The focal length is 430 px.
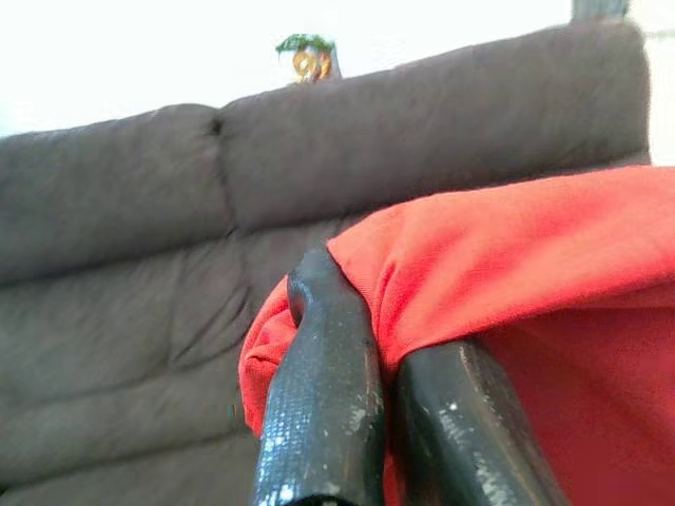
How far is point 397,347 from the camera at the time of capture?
0.065 m

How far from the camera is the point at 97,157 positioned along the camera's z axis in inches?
24.35

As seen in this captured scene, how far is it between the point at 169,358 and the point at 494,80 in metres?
0.645

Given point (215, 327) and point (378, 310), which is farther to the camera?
point (215, 327)

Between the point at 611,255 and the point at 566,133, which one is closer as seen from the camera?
the point at 611,255

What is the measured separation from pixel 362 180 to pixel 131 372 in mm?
464

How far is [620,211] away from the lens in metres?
0.072

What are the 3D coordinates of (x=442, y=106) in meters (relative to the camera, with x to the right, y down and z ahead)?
(0.147, -0.208, 0.612)

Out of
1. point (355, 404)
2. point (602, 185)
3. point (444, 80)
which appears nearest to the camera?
point (355, 404)

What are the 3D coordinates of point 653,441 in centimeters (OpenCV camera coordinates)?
(6.7, 4.0, 9.0)

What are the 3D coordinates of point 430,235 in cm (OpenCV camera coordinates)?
(1.6, -0.3, 7.3)

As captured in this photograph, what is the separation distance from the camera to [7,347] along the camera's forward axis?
2.144 ft

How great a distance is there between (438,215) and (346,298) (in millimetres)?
22

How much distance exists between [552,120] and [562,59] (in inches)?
3.45

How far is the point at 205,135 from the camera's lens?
64.5 cm

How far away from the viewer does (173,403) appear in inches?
26.38

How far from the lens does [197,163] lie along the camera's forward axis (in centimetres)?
63.7

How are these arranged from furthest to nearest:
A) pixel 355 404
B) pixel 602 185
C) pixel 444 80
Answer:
pixel 444 80 → pixel 602 185 → pixel 355 404

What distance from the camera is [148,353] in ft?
2.181

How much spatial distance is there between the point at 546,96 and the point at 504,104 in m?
0.064

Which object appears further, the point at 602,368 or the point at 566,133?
the point at 566,133

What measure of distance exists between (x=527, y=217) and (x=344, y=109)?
1.912 ft

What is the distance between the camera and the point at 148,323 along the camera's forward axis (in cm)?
66.3
